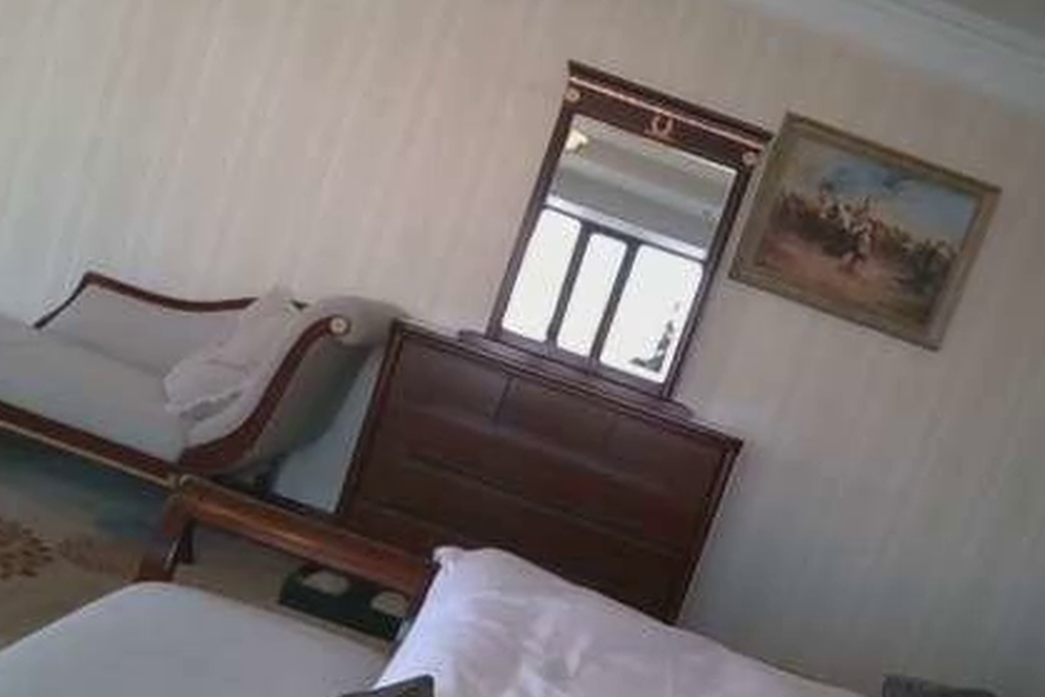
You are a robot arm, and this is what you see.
Can I get the width of the framed painting? (Unit: metres) 0.80
